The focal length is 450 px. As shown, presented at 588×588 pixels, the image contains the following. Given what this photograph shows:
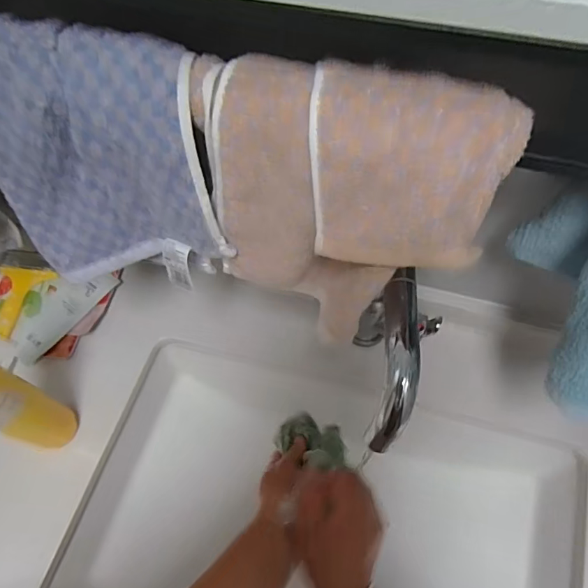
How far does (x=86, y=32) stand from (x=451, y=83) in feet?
0.715

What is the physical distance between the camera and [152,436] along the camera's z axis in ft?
1.947

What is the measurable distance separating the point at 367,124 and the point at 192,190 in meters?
0.121

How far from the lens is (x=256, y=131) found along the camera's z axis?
0.277 metres

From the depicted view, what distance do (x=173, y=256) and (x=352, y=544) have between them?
0.283 metres

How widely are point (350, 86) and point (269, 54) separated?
0.184ft

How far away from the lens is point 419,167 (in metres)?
0.254

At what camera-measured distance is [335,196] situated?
28.0cm

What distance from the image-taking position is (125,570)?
0.538 meters

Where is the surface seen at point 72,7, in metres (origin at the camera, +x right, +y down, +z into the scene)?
(-0.135, -0.172, 0.289)

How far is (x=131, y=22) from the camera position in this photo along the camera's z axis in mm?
289

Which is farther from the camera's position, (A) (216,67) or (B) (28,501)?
(B) (28,501)

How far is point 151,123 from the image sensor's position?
0.286 m

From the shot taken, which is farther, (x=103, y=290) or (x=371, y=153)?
(x=103, y=290)

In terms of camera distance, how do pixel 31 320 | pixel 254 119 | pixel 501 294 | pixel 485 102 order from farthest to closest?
pixel 31 320 → pixel 501 294 → pixel 254 119 → pixel 485 102

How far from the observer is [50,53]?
0.286m

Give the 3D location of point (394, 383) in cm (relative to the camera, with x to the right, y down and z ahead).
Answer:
(6.6, 6.0, 29.8)

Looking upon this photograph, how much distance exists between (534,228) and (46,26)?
1.160 ft

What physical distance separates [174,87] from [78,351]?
0.419 meters

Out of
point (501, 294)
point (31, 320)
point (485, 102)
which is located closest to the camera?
point (485, 102)

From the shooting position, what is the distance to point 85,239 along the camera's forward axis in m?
0.375

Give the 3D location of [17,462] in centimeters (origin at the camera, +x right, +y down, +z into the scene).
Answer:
(-39.2, 23.8, 60.0)

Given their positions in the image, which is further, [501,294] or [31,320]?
[31,320]
